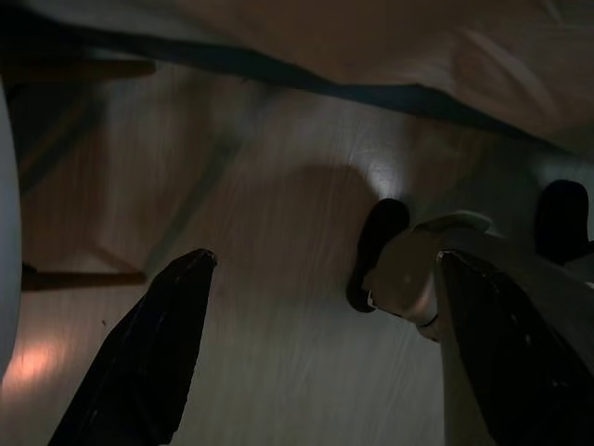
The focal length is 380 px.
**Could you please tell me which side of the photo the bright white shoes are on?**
The shoes on the right side of the photo are actually dark, not bright white.

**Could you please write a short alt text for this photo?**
A dim view looking down at a floor, with dark gripper fingers in the foreground and a person's leg and shoes at the right.

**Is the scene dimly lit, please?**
Yes, it is quite dark.

**I need to know: is the wooden floor @ x=279, y=186 over 100 cm from the camera?**
no

**What's the distance to point x=274, y=322 from the camera position? Reply in plain English.**
I'd estimate 63 cm.

**Point x=238, y=333 is how far from the camera? Reply in plain English.**
Approximately 63 cm.

